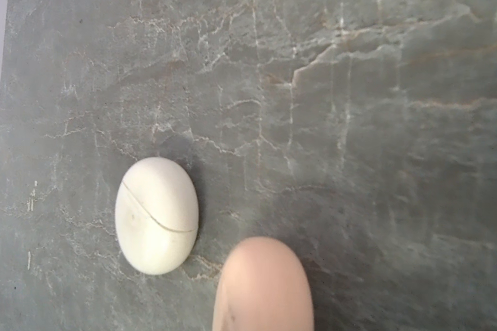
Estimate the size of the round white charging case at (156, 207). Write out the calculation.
Physical size ≈ 4.9 cm
Endpoints: (156, 157), (156, 274)
Size in the image = 274 - 157 = 117 px
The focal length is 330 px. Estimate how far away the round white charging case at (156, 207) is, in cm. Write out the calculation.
Distance = focal length * physical size / size in the image = 330 * 4.9 / 117 = 13.8 cm
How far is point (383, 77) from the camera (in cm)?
9.7
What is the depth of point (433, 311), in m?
0.088
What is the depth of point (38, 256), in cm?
29.0
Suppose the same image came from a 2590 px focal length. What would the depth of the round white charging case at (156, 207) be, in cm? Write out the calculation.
Distance = focal length * physical size / size in the image = 2590 * 4.9 / 117 = 108.5 cm
